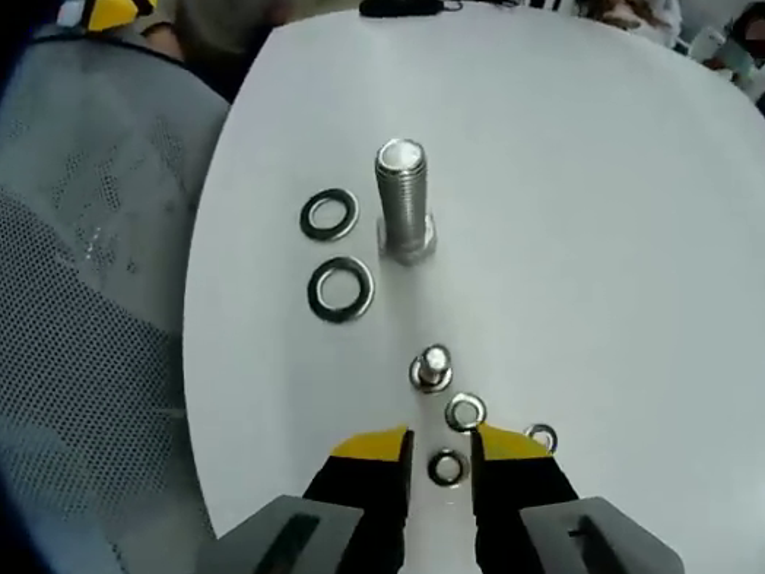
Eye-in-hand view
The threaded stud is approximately 2 centimeters in width.
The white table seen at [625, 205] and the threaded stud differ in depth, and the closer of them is the threaded stud.
